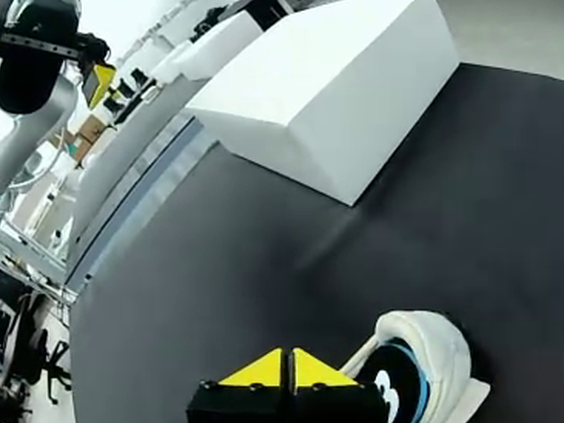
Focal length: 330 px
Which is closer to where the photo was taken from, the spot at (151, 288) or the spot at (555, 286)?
spot at (555, 286)
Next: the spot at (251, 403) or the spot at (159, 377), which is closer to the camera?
spot at (251, 403)
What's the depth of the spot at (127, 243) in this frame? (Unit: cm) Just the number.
76.3
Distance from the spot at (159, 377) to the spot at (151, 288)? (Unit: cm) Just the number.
19.6
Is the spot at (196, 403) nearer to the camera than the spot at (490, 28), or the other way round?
spot at (196, 403)
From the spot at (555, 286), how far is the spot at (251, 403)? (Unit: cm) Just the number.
26.5
